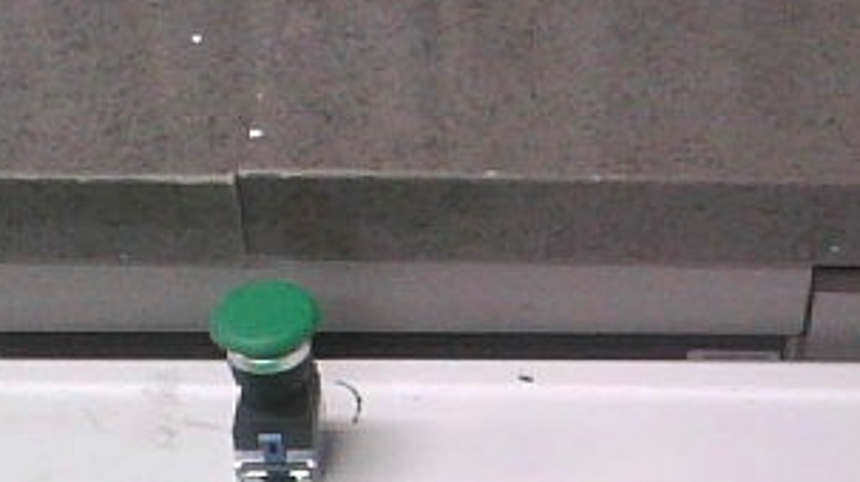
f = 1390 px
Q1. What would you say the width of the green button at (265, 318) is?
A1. Approx. 3.6 cm

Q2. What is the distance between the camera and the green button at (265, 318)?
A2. Approx. 48.9 cm

